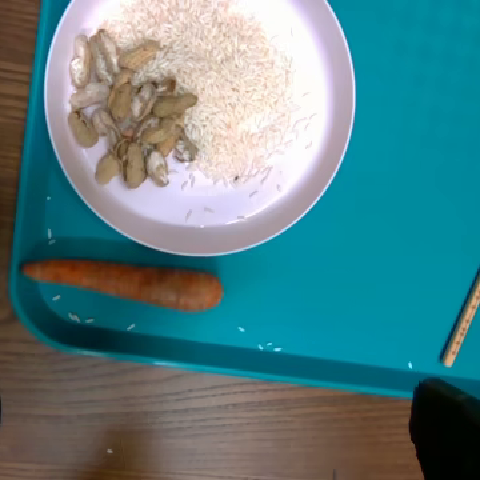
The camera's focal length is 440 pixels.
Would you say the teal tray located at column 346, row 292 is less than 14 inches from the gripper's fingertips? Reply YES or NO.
YES.
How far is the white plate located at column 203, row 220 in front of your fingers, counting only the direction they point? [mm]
196
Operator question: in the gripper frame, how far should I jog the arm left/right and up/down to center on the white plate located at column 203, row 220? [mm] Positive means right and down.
[-2, 43]
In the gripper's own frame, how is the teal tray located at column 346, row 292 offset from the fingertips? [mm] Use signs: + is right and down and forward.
[101, 100, 197]
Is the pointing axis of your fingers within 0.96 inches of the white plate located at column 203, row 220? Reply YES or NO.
NO.
